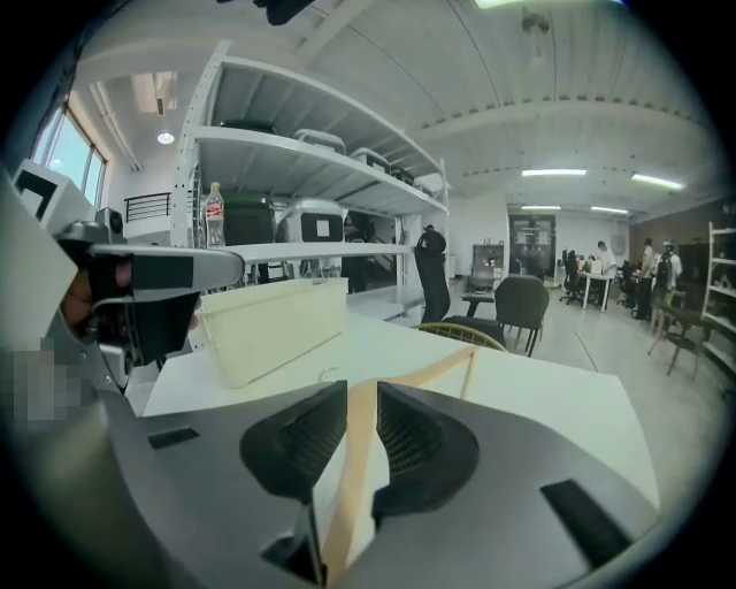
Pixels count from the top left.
Point (x=429, y=350) is how far from the camera?
0.352 m
I want to know how far point (x=255, y=288) is from the camera.
0.461 m
What's the depth to point (x=236, y=389)?
0.241 m
For this image, determine the depth of point (x=453, y=229).
4.414 m
Find the distance between point (x=391, y=208) and the camera.
1.535 m
farther from camera: point (x=427, y=278) or point (x=234, y=162)?
point (x=427, y=278)
